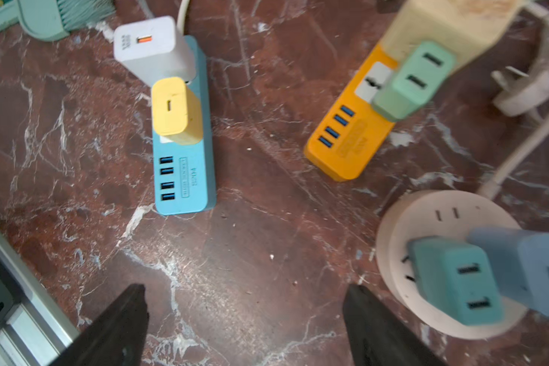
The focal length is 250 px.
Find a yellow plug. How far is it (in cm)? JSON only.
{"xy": [175, 101], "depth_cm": 19.5}
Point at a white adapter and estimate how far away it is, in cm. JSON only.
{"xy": [152, 50], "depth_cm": 19.4}
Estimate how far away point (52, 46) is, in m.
0.303
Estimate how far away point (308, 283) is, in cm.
23.0
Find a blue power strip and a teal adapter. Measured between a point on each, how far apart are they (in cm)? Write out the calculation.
Blue power strip: pixel (184, 179), depth ≈ 22.8 cm
Teal adapter: pixel (407, 91), depth ≈ 16.8 cm
Offset across the image ≈ 17.4 cm
Depth offset = 22.8 − 16.8 = 6.0 cm
Distance = √(offset across the image² + depth offset²) = √(17.4² + 6.0²) = 18.4 cm
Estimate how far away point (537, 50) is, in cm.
23.2
